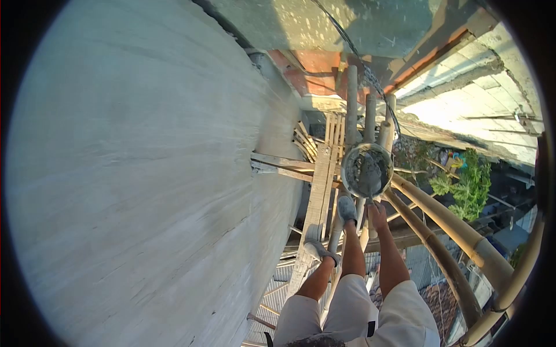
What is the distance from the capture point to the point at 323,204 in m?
1.00

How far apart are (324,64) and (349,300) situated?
1334 mm

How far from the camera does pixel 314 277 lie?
778 mm

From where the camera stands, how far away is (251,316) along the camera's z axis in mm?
1480

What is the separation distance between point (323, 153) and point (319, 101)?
1.70m

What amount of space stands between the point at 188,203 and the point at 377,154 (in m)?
0.85

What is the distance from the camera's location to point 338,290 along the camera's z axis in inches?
21.14

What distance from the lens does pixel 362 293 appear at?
481mm

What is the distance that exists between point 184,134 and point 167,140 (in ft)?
0.25

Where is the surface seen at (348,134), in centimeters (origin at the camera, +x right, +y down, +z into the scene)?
(38.8, -23.4, 91.2)

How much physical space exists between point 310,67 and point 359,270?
1.30 metres

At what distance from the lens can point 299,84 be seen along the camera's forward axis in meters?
1.54

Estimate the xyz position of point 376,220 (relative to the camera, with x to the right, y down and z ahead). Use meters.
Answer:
(0.324, 0.142, 0.508)

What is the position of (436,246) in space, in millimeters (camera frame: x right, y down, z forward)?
(498, 220, 357)

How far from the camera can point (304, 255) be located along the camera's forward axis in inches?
42.33

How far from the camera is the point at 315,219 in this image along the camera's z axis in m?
1.02

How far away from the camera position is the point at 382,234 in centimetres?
47.5

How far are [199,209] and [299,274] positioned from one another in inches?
34.21
